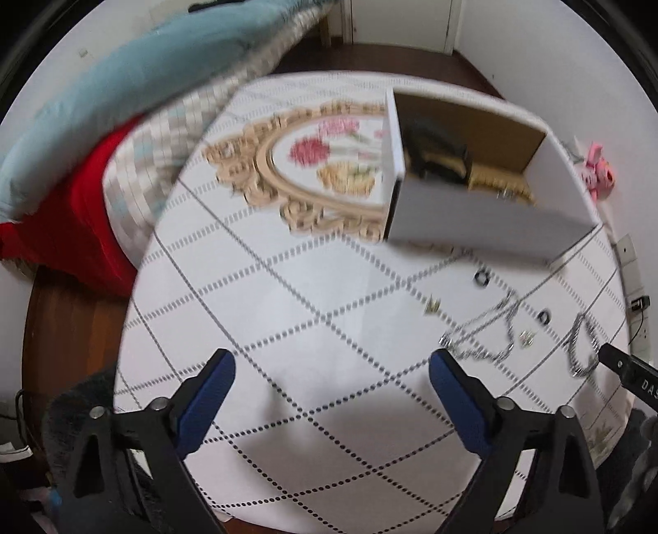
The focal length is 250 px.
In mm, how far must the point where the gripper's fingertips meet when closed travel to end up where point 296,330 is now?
45

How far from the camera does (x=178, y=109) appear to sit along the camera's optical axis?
27.3 cm

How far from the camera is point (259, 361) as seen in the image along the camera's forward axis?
0.163 meters

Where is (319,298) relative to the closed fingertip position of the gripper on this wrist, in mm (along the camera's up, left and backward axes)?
(21, 8, -46)

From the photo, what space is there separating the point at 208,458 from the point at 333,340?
0.134m

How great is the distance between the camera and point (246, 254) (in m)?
0.193

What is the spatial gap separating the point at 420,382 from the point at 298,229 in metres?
0.146

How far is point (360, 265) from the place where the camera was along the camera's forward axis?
0.184 meters

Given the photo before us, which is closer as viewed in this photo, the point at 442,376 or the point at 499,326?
the point at 442,376

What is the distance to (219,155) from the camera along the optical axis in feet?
0.800

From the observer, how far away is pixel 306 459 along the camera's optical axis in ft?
0.448

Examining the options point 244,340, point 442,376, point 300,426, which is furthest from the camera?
point 244,340

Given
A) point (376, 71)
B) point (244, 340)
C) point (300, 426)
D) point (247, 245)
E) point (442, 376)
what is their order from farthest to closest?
point (376, 71) → point (247, 245) → point (244, 340) → point (300, 426) → point (442, 376)

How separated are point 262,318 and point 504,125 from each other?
0.918 ft

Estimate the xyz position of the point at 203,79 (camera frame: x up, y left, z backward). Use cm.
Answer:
(36.6, 23.3, -30.7)

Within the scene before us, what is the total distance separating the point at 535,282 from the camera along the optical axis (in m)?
0.169

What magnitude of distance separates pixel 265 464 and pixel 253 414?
39 mm

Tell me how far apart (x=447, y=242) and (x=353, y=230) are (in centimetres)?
7.4

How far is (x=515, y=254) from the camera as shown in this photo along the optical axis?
0.581 ft

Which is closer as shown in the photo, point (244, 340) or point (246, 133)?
point (244, 340)

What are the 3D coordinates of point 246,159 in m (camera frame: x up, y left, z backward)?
(0.126, 0.089, -0.236)

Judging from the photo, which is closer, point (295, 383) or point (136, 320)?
point (295, 383)

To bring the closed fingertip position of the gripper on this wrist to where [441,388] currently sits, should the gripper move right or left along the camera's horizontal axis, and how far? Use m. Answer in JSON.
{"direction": "right", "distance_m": 0.051}

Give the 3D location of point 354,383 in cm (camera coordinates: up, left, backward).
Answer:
(-6.9, -1.5, -15.4)

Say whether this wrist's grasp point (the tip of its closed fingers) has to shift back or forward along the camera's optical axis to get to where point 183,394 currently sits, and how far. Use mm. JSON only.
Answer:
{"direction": "back", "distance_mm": 56}

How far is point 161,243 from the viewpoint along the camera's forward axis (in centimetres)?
20.4

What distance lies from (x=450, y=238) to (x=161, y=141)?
0.374 metres
